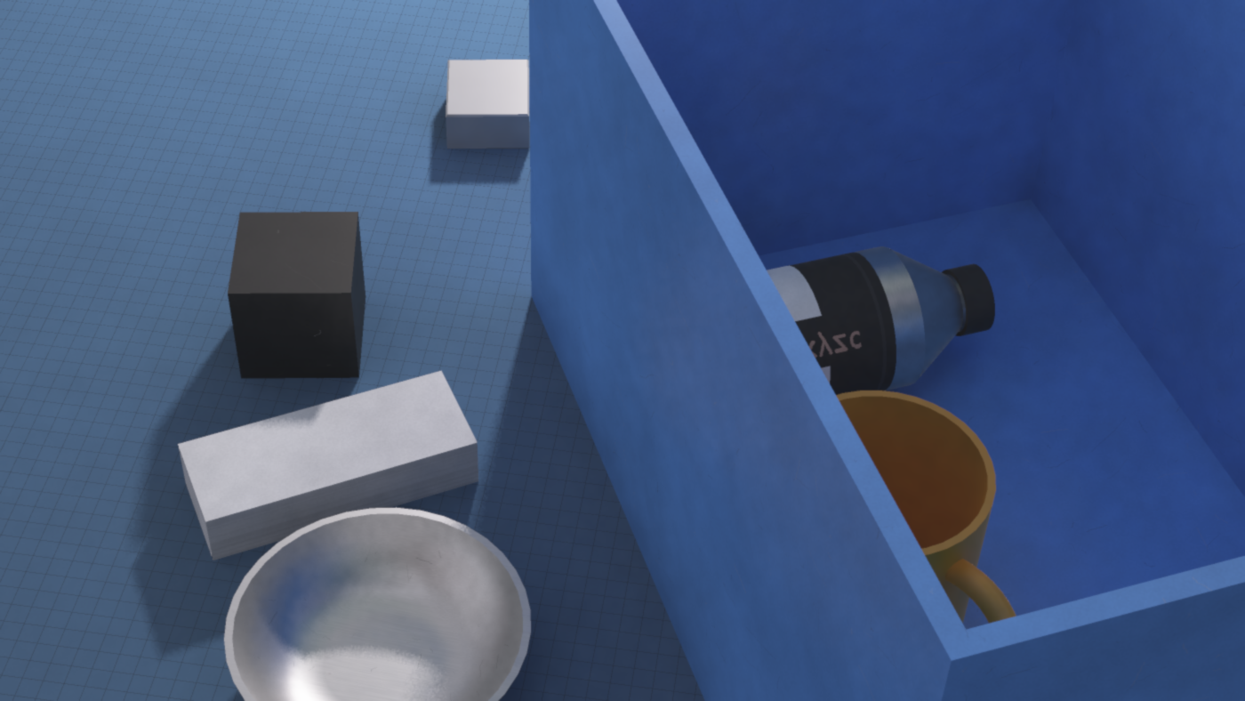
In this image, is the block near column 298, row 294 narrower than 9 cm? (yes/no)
yes
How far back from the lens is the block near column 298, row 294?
roughly 82.8 cm
